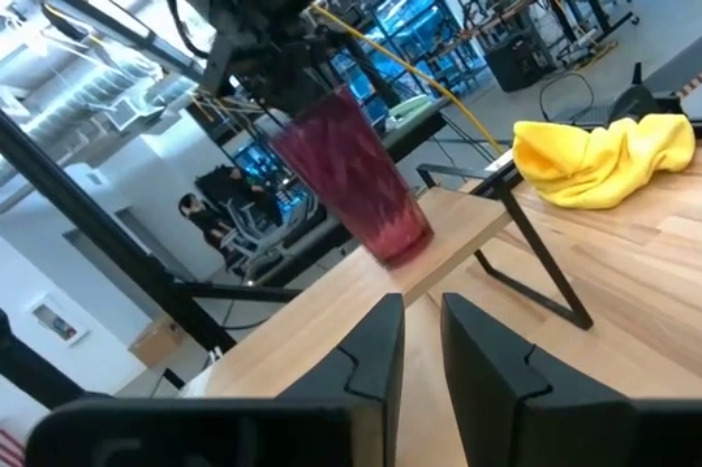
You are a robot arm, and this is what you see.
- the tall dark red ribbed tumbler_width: 0.068 meters
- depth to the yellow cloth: 0.595 meters
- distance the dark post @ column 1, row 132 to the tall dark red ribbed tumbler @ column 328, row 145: 0.573 meters
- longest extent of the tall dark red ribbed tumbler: 0.157 meters
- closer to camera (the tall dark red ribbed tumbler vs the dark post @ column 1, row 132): The tall dark red ribbed tumbler
